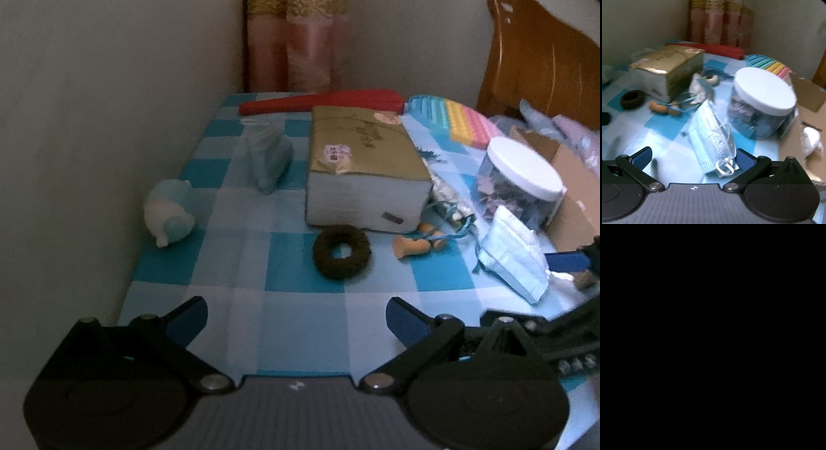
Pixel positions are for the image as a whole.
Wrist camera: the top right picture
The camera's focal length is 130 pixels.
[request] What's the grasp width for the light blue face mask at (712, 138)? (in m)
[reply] 0.049 m.
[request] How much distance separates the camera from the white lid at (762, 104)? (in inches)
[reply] 5.2 in.
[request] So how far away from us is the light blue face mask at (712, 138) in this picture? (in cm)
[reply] 13.5 cm.
